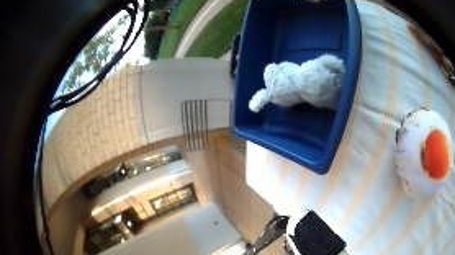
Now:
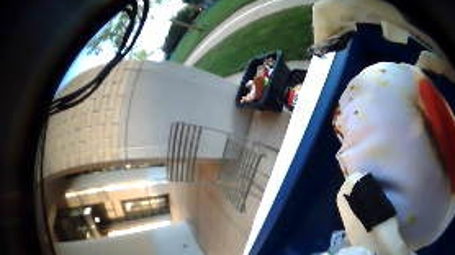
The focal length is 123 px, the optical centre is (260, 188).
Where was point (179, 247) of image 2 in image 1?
[210, 226]
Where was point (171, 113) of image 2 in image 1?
[178, 97]
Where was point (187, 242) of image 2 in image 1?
[217, 219]
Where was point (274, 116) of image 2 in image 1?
hidden
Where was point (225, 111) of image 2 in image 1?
[223, 84]
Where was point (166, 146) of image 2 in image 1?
[180, 124]
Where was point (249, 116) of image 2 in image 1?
hidden
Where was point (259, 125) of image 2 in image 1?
hidden
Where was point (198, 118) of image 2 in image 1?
[203, 96]
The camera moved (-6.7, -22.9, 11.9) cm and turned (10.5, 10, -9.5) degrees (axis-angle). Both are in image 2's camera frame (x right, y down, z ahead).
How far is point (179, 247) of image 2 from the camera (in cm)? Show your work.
Same point in image 1: (210, 226)
Lens distortion: too large to triangulate
Estimated depth ≈ 286.0 cm
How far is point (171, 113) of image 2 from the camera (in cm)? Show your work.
Same point in image 1: (178, 97)
Lens distortion: too large to triangulate
Estimated depth ≈ 76.3 cm
